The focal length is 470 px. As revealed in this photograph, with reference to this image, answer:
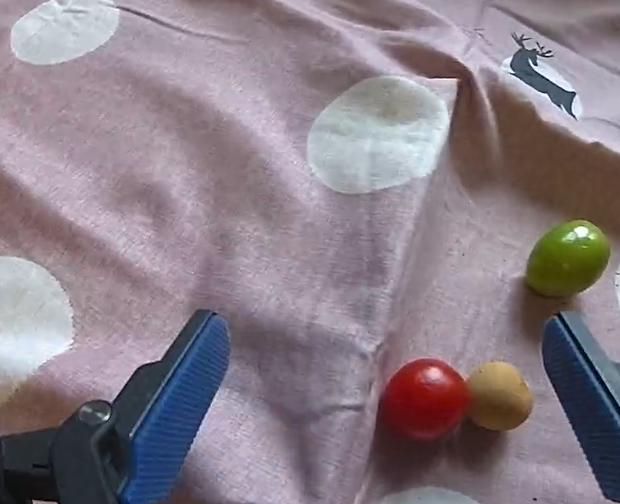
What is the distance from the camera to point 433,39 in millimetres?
247

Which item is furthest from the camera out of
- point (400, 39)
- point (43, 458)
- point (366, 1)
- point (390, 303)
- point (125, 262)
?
point (366, 1)

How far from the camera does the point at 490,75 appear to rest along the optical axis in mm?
222

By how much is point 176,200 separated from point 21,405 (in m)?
0.104

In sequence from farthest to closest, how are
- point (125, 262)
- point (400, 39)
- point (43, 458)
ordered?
point (400, 39)
point (125, 262)
point (43, 458)

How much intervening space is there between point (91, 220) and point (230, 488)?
0.117 meters

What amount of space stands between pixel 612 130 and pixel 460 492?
0.872 ft

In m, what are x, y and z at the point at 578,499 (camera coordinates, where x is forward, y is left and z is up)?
(0.150, -0.102, -0.105)

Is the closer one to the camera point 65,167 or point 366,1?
point 65,167

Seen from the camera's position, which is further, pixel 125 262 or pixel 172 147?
pixel 172 147

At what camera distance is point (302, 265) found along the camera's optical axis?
172mm

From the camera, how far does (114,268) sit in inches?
6.72

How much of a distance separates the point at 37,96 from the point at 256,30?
129mm

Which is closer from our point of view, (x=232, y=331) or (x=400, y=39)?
(x=232, y=331)

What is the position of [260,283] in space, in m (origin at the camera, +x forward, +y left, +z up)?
(0.168, 0.018, -0.011)

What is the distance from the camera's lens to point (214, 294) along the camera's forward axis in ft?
0.552

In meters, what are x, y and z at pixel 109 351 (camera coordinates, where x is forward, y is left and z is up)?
(0.153, 0.071, -0.036)

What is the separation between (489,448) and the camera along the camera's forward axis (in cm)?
16.0

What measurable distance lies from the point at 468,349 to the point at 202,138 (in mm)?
146

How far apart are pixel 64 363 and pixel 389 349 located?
111 mm

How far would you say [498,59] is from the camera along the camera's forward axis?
0.291m

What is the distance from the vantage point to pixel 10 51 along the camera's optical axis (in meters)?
0.209

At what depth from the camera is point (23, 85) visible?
0.200 metres
